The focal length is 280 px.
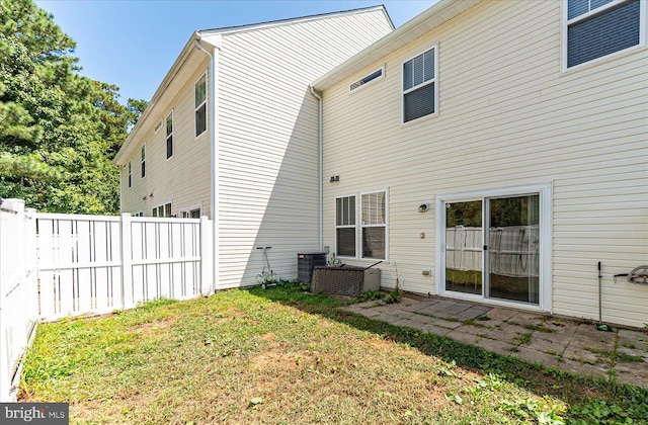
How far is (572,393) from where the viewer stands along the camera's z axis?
2.40 metres

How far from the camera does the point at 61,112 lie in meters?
11.3

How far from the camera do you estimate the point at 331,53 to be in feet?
29.2

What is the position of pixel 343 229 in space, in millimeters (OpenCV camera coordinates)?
(550, 465, 7836)

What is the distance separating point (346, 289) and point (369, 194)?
7.98 ft

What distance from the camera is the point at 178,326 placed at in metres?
4.19

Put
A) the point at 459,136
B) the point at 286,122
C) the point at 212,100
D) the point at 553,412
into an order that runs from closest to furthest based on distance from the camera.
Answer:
the point at 553,412 → the point at 459,136 → the point at 212,100 → the point at 286,122

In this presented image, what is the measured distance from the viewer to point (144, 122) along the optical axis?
440 inches

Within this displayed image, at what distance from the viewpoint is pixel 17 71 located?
10078mm

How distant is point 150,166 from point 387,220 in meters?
10.5

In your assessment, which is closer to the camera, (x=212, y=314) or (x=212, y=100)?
(x=212, y=314)

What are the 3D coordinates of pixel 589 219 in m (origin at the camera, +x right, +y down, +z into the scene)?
(3.85, 0.10, 4.08)

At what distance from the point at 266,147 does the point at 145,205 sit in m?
8.60

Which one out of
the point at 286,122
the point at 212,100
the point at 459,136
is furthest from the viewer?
the point at 286,122

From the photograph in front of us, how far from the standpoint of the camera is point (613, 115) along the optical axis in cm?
393

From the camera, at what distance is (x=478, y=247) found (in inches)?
205

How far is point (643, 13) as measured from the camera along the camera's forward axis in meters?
3.71

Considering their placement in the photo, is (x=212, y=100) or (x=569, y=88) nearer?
(x=569, y=88)

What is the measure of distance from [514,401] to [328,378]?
5.14ft

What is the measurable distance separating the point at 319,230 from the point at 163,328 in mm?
4899

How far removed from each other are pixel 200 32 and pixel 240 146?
2.55m

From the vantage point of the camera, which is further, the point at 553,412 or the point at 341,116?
the point at 341,116

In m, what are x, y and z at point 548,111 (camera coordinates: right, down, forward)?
(3.57, -1.60, 4.48)
